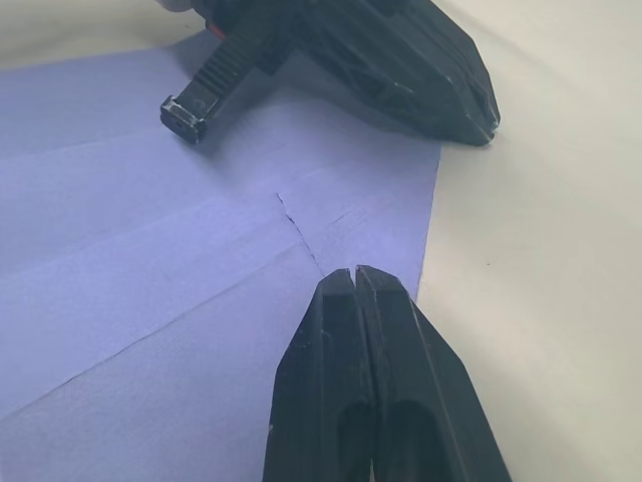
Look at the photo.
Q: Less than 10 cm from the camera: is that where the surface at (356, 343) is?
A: yes
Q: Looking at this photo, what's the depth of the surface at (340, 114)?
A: 13.5 cm from the camera.
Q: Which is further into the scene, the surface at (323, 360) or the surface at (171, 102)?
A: The surface at (171, 102) is further away.
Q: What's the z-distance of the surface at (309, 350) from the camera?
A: Close to 6.7 cm.
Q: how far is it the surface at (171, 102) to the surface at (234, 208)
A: Approximately 3.7 cm.
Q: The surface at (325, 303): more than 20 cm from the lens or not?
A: no
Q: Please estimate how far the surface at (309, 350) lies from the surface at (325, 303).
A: The distance is about 1.0 cm.
